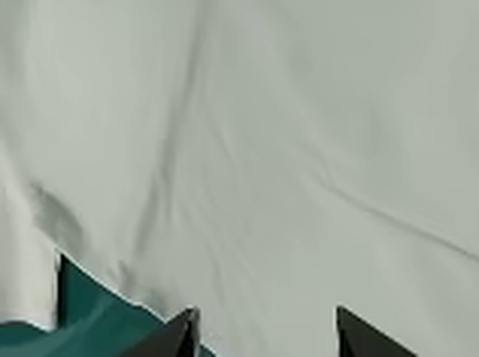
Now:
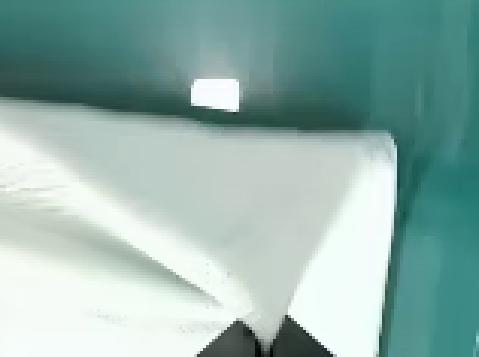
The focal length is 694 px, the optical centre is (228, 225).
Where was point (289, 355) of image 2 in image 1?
on the gripper
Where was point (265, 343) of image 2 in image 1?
on the gripper
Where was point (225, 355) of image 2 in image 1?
on the gripper
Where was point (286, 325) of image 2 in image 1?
on the gripper
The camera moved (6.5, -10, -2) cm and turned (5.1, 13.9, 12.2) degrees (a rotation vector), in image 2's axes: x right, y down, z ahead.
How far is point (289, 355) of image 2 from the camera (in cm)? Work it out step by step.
Same point in image 1: it moves with the camera, so can't triangulate
Estimated depth: about 13.9 cm
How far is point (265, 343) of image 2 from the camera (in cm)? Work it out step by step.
Same point in image 1: it moves with the camera, so can't triangulate
Estimated depth: about 14.8 cm
